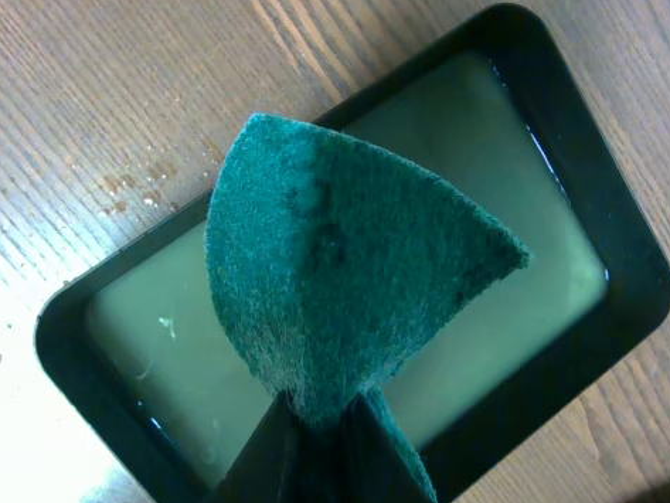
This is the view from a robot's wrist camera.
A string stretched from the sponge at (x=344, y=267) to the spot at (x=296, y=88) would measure 7 inches.
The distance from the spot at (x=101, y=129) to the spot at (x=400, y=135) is 6 inches.
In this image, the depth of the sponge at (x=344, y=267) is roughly 3 inches.
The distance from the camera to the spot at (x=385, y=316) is 3 inches.
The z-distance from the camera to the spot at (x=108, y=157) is 8 inches.
